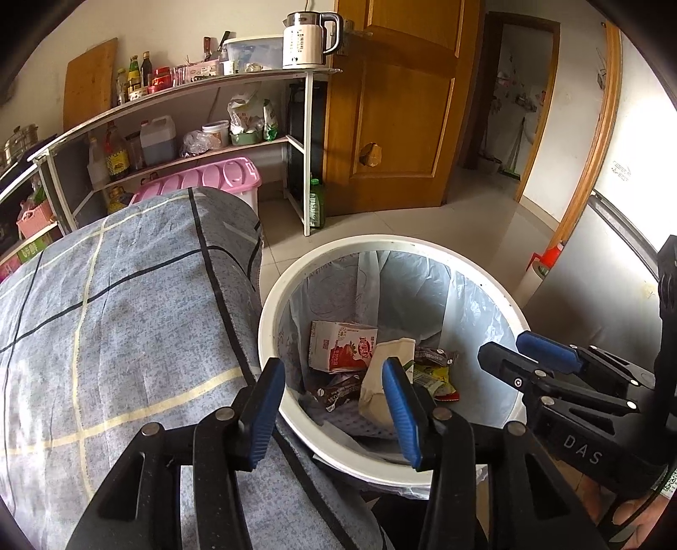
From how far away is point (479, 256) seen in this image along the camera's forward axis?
117.6 cm

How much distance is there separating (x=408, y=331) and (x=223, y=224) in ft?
1.007

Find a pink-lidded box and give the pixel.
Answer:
(203, 182)

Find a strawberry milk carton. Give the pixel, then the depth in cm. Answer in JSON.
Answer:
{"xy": [342, 345], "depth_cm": 26.3}

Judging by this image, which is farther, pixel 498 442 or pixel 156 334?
pixel 156 334

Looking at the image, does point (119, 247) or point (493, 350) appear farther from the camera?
point (119, 247)

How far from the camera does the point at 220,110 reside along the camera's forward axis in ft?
3.017

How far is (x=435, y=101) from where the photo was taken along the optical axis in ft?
3.112

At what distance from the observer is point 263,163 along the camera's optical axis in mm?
1172

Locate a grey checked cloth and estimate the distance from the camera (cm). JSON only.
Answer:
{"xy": [118, 321], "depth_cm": 17.5}

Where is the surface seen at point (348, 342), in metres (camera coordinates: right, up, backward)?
(0.013, -0.048, -0.268)

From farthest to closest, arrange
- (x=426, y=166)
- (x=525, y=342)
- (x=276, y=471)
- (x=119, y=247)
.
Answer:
(x=426, y=166) > (x=119, y=247) > (x=525, y=342) > (x=276, y=471)

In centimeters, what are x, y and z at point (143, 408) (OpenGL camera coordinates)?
(-13.4, -7.8, -13.2)

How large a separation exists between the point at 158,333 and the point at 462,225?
156.0 centimetres

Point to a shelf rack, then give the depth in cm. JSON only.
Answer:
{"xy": [203, 110], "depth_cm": 87.7}

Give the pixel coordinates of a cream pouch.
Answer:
(376, 382)

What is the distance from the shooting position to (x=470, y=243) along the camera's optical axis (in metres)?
1.249

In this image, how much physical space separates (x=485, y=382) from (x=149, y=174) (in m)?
1.374

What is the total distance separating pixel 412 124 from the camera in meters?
1.025

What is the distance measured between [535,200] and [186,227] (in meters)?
2.573

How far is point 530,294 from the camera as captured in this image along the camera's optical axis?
0.741 m

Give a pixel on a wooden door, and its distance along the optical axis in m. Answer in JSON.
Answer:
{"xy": [402, 101], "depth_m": 0.918}

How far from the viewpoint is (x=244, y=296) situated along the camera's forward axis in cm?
23.3
